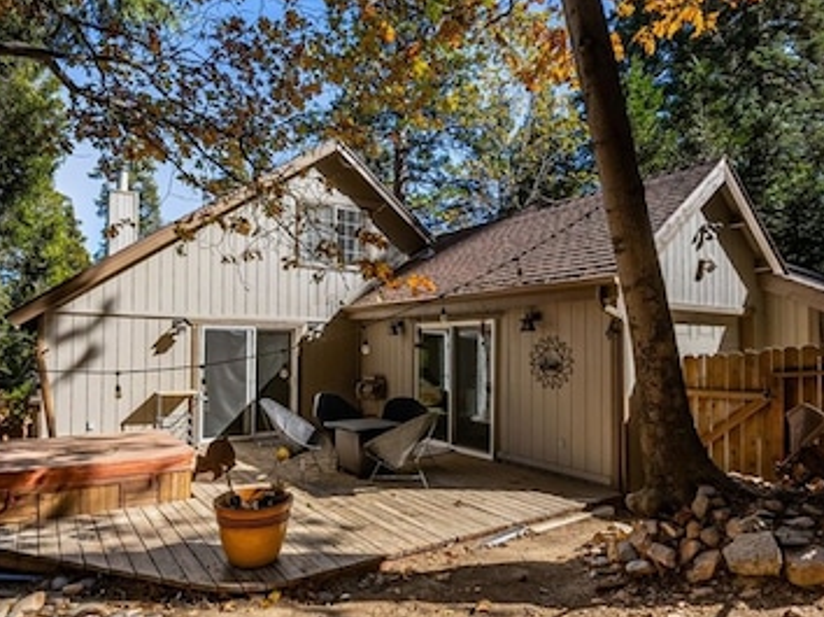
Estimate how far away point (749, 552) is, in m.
3.57
